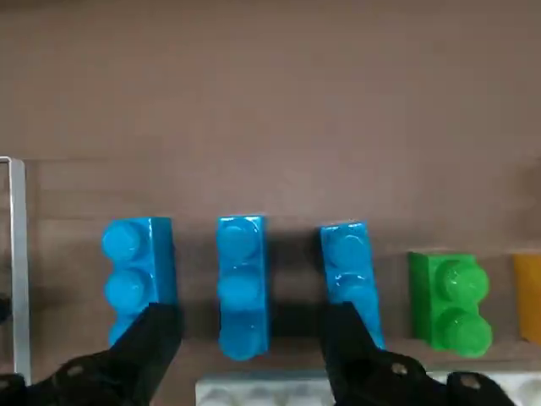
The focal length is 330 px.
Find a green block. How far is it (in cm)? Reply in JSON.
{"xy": [448, 300], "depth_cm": 20.8}
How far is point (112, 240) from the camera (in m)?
0.214
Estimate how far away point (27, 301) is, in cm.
27.2
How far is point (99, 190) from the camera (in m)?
0.274
